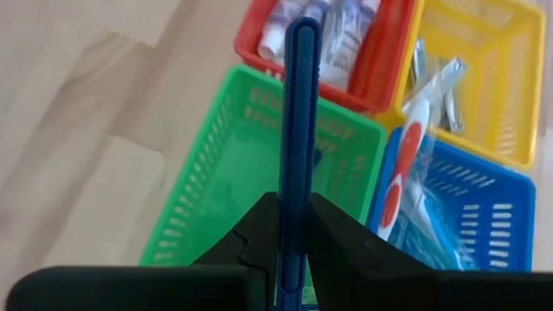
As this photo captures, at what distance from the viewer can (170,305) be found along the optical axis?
0.034m

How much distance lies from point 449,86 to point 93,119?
0.955ft

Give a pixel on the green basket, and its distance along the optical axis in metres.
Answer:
(250,168), 0.238 metres

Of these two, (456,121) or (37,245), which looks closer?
(37,245)

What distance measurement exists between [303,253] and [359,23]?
218 mm

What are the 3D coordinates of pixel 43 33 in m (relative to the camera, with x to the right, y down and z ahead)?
(-0.178, -0.094, 0.231)

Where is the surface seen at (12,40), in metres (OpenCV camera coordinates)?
(-0.197, -0.086, 0.224)

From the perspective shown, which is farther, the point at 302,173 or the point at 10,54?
the point at 10,54

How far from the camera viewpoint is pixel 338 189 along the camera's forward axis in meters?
0.228

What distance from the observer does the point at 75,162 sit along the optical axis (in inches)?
8.47

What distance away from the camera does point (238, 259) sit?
2.41 inches

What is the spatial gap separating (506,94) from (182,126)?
270mm

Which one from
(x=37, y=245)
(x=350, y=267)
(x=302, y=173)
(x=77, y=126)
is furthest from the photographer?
(x=77, y=126)

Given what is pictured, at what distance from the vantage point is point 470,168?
22.7cm

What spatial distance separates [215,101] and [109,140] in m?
0.095

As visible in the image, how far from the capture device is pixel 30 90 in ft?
0.719

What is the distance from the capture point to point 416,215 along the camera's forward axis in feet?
0.692

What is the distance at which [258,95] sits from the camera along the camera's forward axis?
0.214m

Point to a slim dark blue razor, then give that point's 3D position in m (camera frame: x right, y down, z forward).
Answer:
(299, 120), at (0.006, -0.010, 0.089)
